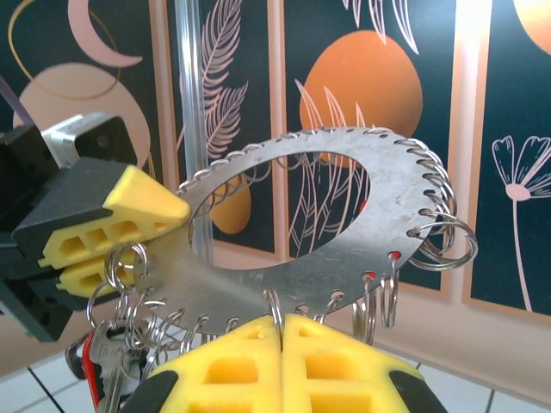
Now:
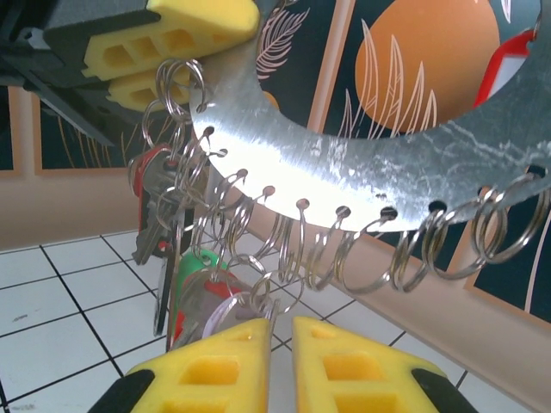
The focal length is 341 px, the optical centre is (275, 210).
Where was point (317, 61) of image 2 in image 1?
[266, 124]
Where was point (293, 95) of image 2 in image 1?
hidden
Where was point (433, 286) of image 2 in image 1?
[434, 309]
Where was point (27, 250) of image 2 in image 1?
[13, 377]
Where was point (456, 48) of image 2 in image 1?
[382, 85]
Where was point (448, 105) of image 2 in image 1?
hidden
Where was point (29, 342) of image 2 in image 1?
out of view
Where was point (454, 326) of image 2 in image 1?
[467, 345]
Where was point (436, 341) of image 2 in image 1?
[454, 365]
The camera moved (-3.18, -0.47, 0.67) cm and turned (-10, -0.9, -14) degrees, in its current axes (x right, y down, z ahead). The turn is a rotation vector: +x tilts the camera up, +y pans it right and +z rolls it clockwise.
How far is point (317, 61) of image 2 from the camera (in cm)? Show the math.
Match in image 1: (266, 124)
Lens distortion: small
With the camera's turn undone = (266, 124) rotated by (10, 0.9, 14) degrees = (301, 59)
Disparity in x = 301 - 317 = -16 px
Pixels from centre = 301 - 275 = 26 px
Depth = (focal length * move right - pixels from centre * move ahead) / disparity = (341 * (-3.18) - 26 * 0.67) / (-16) = (-1084.38 - 17.42) / (-16) = -1101.8 / (-16) = 68.9 cm
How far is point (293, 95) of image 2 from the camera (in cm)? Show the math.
Match in image 1: hidden, so can't triangulate
Depth by eye ≈ 72.7 cm
